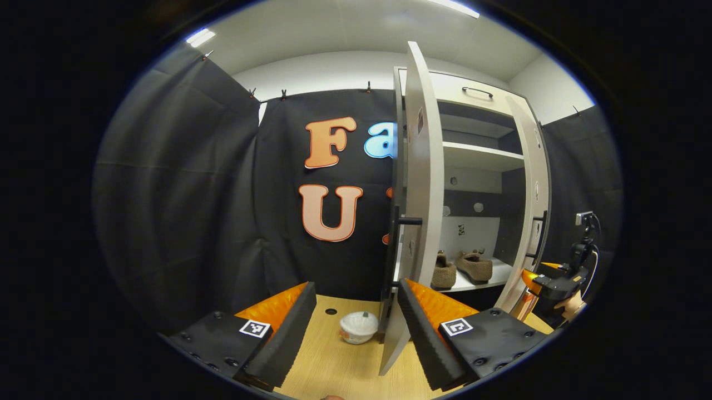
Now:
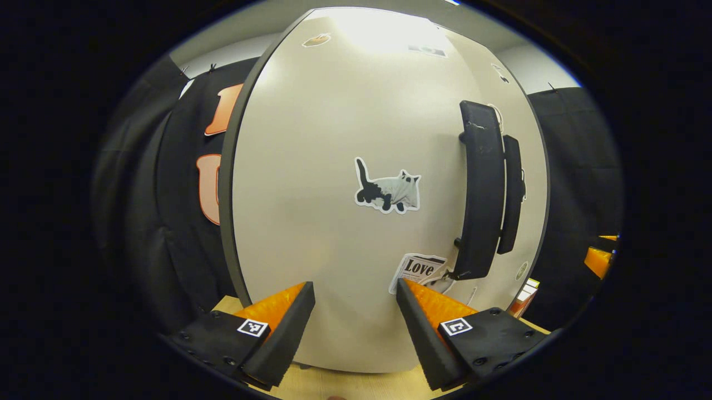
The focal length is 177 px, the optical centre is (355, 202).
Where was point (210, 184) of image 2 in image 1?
[314, 208]
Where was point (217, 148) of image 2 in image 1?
[319, 179]
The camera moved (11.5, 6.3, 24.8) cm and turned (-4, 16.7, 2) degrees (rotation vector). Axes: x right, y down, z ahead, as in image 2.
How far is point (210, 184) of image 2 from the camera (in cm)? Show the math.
Same point in image 1: (314, 208)
Lens distortion: too large to triangulate
Depth by eye: about 50.4 cm
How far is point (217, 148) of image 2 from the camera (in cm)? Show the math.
Same point in image 1: (319, 179)
Lens distortion: too large to triangulate
Depth by eye: about 50.1 cm
